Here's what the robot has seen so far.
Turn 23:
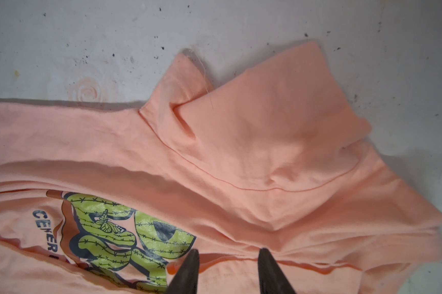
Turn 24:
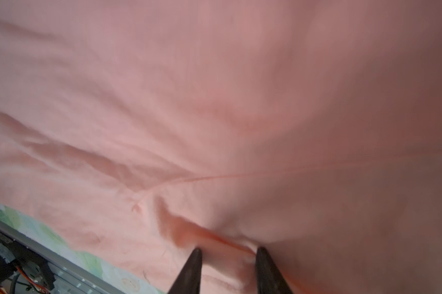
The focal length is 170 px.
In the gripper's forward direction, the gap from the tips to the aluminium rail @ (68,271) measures 99 mm.
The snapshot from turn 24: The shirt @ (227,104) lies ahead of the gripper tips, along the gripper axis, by 11 mm.
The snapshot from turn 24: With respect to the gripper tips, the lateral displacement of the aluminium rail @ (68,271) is 238 mm to the left.
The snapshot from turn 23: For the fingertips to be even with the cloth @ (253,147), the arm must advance 86 mm.
